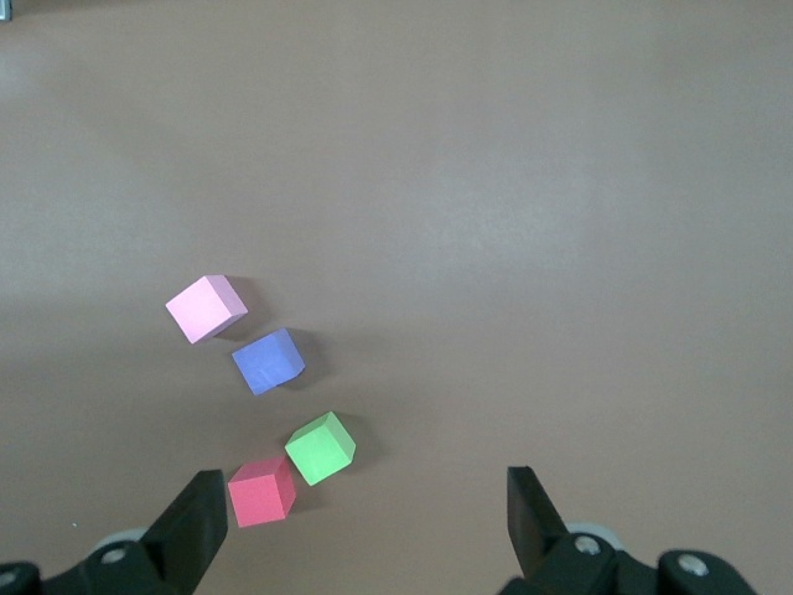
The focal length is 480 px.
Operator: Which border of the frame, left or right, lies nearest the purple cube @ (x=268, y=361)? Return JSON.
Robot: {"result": "left"}
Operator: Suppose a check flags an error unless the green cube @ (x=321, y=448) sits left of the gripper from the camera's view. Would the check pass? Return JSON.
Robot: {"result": "yes"}
